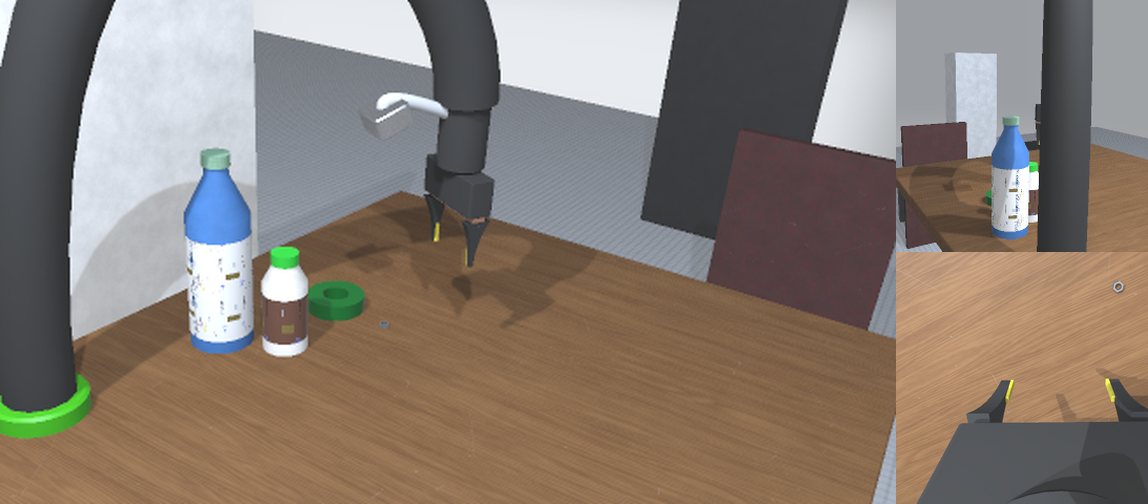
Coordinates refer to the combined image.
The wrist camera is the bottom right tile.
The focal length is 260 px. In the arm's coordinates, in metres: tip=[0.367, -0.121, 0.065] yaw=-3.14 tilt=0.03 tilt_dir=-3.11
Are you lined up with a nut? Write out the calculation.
Nut: at (1121, 286)
Going straight down, the gripper lands at: (1056, 328)
Offset right in the picture ≈ 0.067 m
Offset up in the picture ≈ 0.044 m
Picture right, in the arm's axes = (cos(yaw), sin(yaw)) = (cos(-3.14), sin(-3.14)) = (-1.000, -0.002)
Picture up, in the arm's axes = (-sin(yaw), cos(yaw)) = (0.002, -1.000)
Move = offset right * picture right + offset up * picture up = 0.067 * (-1.000, -0.002) + 0.044 * (0.002, -1.000) = (-0.067, -0.044) m
New position = tip + move = (0.367, -0.121) + (-0.067, -0.044) = (0.300, -0.165) m
Distance to move = sqrt((-0.067)^2 + (-0.044)^2) = 0.080 m
Lined up (within 0.02 m)? 0.080 >= 0.02, so no
